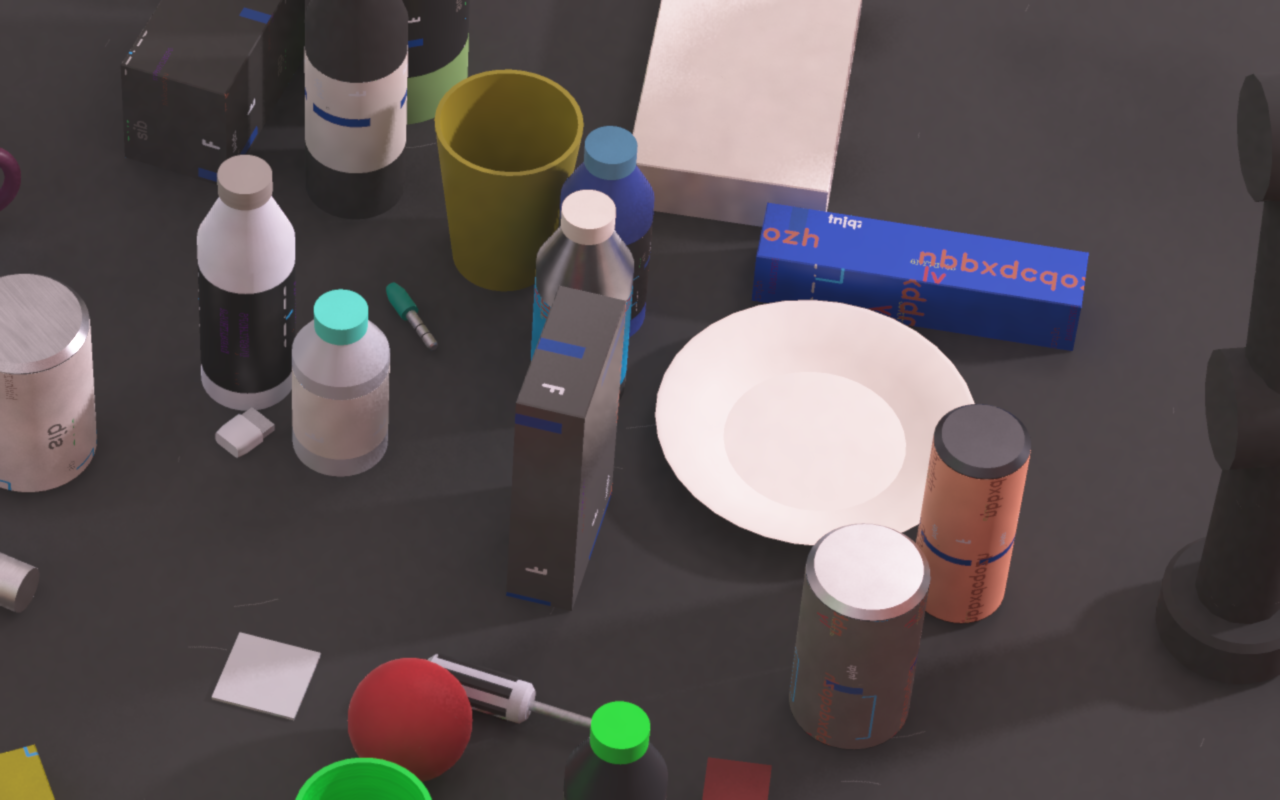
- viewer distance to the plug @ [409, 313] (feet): 8.5
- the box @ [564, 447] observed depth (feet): 7.8
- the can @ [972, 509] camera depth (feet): 7.9
